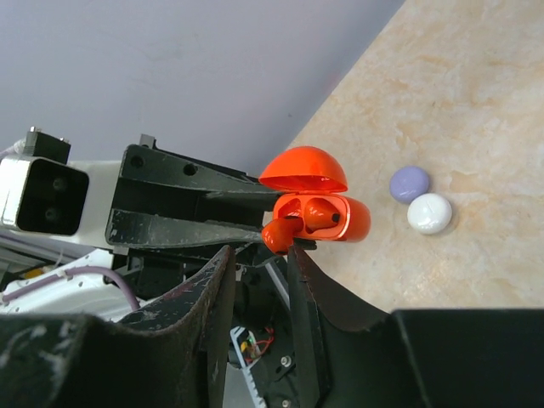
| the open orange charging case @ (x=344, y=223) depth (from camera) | 136 millimetres |
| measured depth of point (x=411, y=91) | 498 millimetres |
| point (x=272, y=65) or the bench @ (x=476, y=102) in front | The bench @ (x=476, y=102) |
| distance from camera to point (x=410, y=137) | 465 millimetres |
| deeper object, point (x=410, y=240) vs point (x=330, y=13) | Point (x=330, y=13) |
